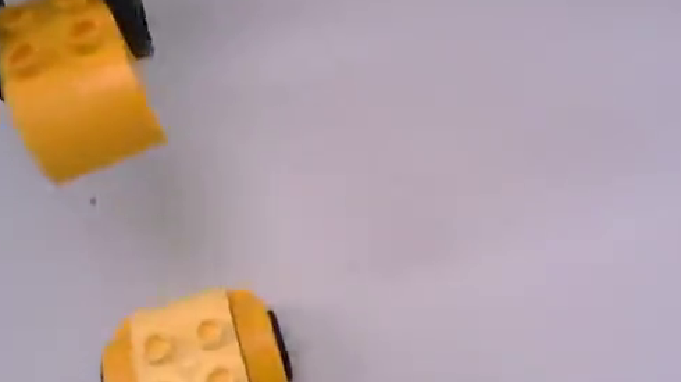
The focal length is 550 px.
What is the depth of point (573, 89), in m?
0.29
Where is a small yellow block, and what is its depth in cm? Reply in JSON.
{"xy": [75, 99], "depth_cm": 13.4}
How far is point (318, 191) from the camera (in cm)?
25.2
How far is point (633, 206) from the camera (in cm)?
25.0
